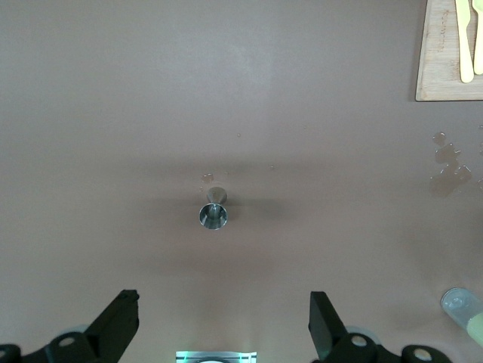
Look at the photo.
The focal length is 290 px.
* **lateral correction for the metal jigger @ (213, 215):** left
